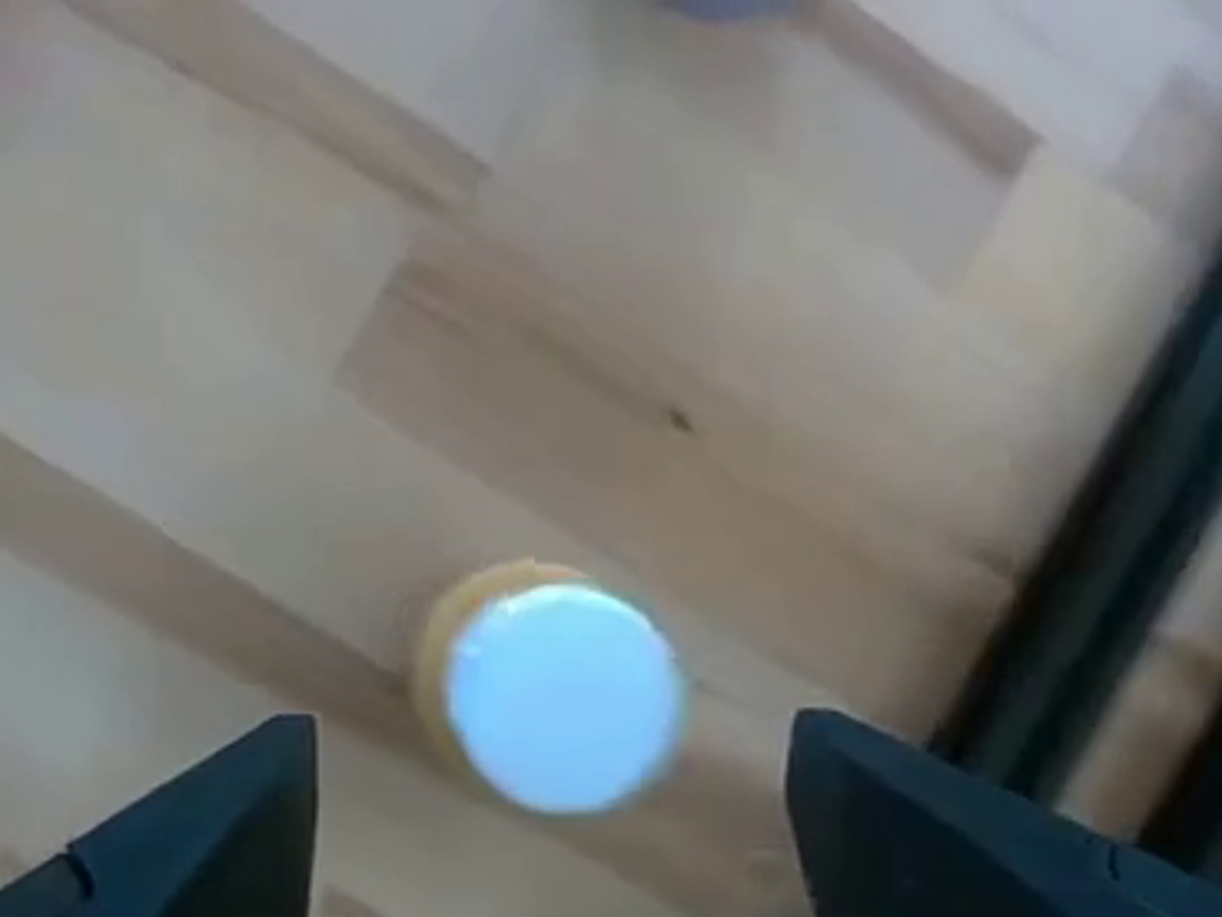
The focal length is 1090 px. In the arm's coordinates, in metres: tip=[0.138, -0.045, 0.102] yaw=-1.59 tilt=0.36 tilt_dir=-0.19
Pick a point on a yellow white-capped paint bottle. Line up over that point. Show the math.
Yellow white-capped paint bottle: at (549, 689)
Spot straight below the gripper: (555, 742)
Error right in the picture ≈ -0.001 m
Error up in the picture ≈ 0.006 m
Picture right, in the arm's axes = (cos(yaw), sin(yaw)) = (cos(-1.59), sin(-1.59)) = (-0.019, -1.000)
Picture up, in the arm's axes = (-sin(yaw), cos(yaw)) = (1.000, -0.019)
Move = error right * picture right + error up * picture up = -0.001 * (-0.019, -1.000) + 0.006 * (1.000, -0.019) = (0.006, 0.001) m
New position = tip + move = (0.138, -0.045) + (0.006, 0.001) = (0.144, -0.044) m
Distance to move = sqrt(0.006^2 + 0.001^2) = 0.006 m
Lined up before moving (within 0.02 m)? 0.006 < 0.02, so yes
